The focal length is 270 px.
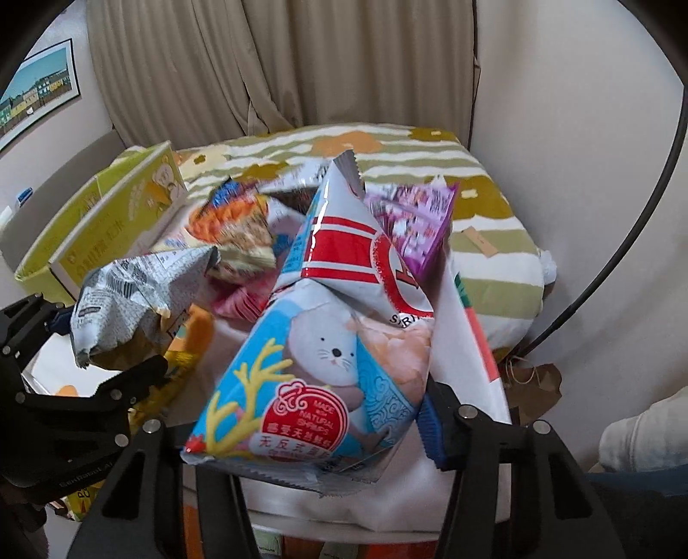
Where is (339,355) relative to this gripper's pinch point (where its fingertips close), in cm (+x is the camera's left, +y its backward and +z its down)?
(0.2, 5.4, -1.9)

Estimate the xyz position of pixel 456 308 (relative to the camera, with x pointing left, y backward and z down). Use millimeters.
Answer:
(-76, -167, 10)

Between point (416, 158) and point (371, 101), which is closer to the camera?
point (416, 158)

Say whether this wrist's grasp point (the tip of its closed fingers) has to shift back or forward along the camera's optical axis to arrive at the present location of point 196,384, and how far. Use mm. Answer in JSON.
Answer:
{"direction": "forward", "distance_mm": 51}

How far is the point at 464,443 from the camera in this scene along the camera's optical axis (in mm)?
65

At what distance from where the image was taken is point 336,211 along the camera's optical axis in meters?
0.096

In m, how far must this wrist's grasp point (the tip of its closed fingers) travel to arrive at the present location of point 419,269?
0.087

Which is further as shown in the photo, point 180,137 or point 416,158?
point 180,137

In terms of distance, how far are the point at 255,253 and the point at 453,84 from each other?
4.805ft

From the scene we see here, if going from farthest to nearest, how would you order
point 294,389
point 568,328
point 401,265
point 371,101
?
1. point 371,101
2. point 568,328
3. point 401,265
4. point 294,389

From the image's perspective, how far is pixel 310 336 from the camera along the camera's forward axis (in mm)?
73

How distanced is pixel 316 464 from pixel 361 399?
2.4 cm

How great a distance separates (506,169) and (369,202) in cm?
99.0

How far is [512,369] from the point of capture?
1.821ft

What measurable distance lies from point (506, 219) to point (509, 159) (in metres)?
0.497

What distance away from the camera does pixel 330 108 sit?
45.20 inches

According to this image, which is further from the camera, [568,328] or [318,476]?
[568,328]

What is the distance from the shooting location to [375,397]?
7.6 cm

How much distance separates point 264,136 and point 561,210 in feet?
4.247

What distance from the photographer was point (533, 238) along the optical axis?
0.710 m

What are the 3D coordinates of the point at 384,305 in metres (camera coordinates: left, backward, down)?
(-0.015, -0.095, 0.004)

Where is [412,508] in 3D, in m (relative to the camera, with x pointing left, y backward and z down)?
(-0.042, -0.118, 0.133)

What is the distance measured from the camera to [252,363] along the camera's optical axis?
6.3cm

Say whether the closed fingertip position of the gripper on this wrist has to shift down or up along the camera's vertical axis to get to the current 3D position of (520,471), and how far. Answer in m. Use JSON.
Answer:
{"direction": "down", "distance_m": 0.019}

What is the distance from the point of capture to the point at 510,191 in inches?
32.61

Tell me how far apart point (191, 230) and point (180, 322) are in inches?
3.76

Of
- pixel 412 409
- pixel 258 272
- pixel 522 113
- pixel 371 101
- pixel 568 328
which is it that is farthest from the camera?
pixel 371 101
